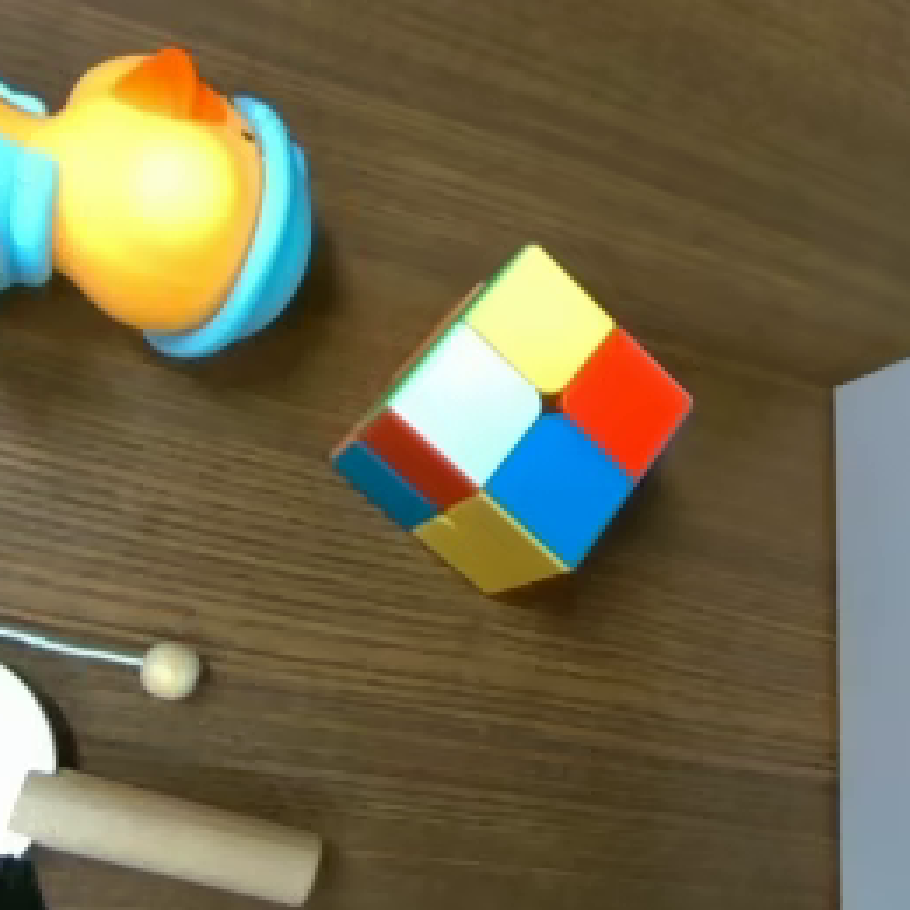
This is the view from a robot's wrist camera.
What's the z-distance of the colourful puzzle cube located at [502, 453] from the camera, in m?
It's 0.227 metres away.
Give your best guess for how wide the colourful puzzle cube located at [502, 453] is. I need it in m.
About 0.051 metres across.
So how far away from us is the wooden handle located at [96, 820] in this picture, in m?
Approximately 0.216 metres.
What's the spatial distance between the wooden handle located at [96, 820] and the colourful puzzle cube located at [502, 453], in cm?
The distance is about 10.5 centimetres.
